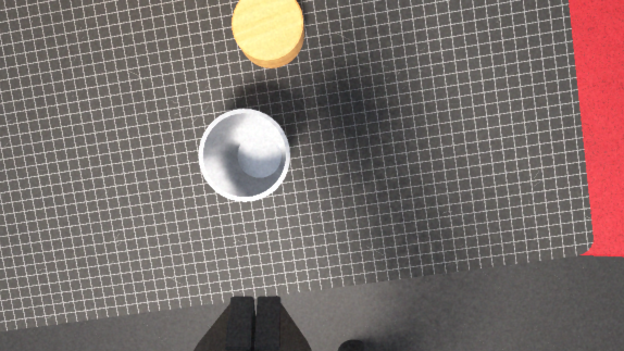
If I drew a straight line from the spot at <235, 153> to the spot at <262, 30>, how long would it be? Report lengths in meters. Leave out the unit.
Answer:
0.11
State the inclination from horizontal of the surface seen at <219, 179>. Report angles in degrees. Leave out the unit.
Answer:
83
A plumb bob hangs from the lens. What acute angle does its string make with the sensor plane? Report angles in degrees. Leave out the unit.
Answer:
88
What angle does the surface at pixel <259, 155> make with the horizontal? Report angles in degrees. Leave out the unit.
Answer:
0
